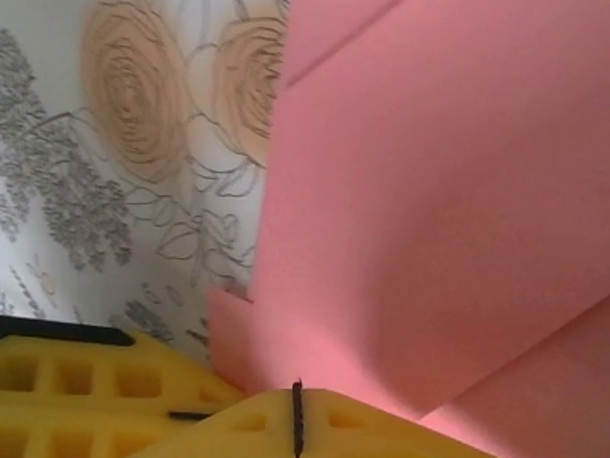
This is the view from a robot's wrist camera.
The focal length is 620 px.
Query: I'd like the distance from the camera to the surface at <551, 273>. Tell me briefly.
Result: The z-distance from the camera to the surface at <551, 273> is 3.1 in.
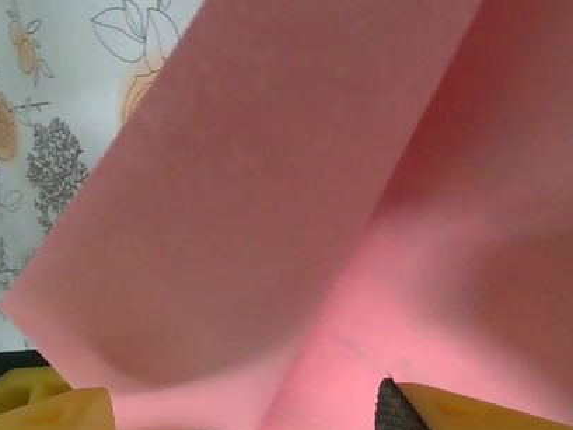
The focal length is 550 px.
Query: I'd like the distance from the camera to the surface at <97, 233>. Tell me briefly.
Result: The z-distance from the camera to the surface at <97, 233> is 3.5 in.
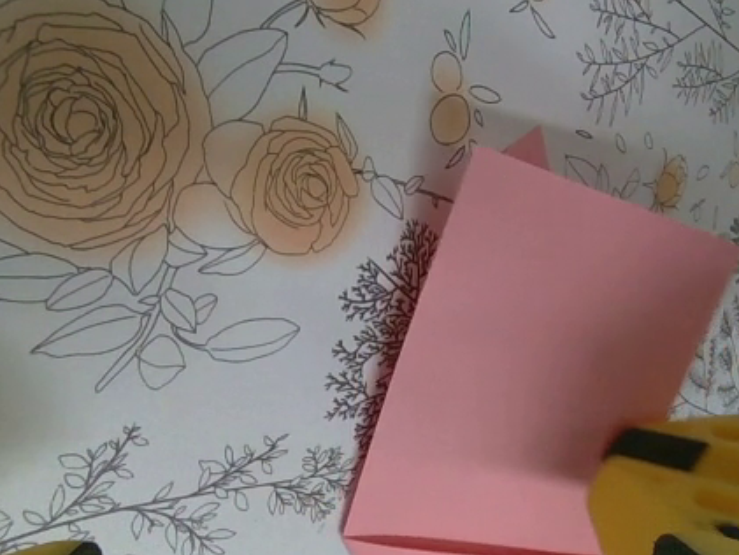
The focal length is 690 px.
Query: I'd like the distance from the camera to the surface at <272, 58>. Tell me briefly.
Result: The z-distance from the camera to the surface at <272, 58> is 4.9 in.
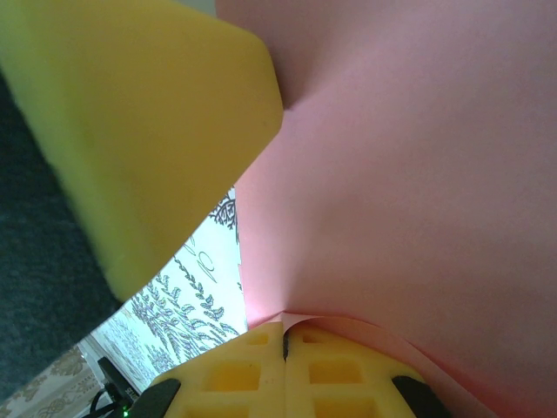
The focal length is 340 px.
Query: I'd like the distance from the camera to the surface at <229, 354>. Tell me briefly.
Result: The z-distance from the camera to the surface at <229, 354> is 2.8 in.
